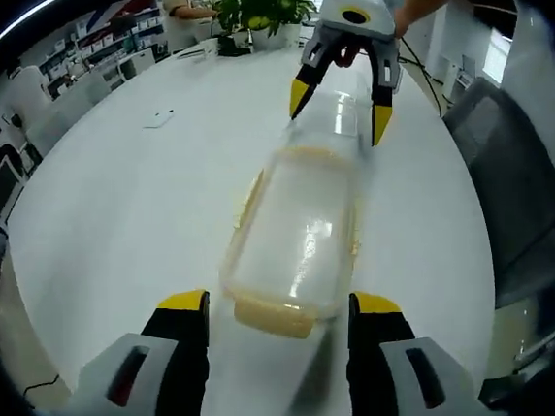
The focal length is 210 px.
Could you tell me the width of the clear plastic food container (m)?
The breadth of the clear plastic food container is about 0.114 metres.

